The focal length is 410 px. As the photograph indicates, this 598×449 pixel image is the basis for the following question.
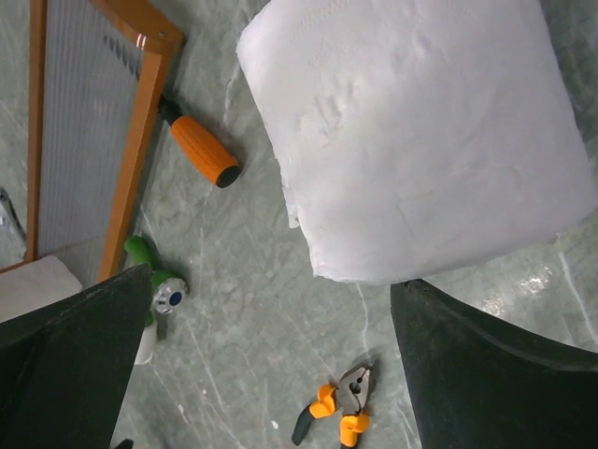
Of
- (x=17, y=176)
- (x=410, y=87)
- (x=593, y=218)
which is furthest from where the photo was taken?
(x=17, y=176)

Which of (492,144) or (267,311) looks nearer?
(492,144)

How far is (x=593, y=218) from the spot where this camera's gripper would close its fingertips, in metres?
0.16

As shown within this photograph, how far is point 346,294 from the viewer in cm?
29.3

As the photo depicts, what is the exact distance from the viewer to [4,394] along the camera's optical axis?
0.07m

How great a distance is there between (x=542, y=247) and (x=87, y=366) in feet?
0.69

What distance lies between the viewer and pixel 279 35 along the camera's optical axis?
0.397 feet

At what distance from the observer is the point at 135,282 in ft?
0.43

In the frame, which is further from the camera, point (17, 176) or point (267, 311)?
point (17, 176)

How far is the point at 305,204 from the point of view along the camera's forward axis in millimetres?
133

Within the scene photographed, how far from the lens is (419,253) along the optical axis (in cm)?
12.6

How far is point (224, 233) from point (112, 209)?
0.452ft

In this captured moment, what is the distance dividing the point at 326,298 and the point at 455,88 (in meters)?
0.22

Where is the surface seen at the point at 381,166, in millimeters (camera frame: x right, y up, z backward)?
(24, 17, -120)

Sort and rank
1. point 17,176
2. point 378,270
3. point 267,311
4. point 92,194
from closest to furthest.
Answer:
point 378,270, point 267,311, point 92,194, point 17,176

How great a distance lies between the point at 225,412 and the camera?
0.45m

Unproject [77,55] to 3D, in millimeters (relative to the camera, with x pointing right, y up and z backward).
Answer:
(-219, 166, -387)

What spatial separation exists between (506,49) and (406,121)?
0.101 ft

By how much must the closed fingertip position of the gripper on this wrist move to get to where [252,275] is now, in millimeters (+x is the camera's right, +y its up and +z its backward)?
(-29, -26, -198)

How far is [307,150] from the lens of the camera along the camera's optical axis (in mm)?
127

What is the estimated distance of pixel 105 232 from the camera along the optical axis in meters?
0.47

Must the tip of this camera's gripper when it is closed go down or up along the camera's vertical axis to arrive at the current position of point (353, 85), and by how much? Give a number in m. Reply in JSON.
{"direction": "up", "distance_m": 0.057}

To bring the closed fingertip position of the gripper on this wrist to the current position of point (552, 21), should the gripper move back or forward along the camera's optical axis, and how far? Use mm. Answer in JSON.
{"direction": "forward", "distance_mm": 28}

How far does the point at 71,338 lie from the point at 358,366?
9.72 inches

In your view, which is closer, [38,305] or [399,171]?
[399,171]

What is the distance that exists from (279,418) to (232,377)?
0.06 metres

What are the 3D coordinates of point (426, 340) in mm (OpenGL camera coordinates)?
(34, -31, -110)
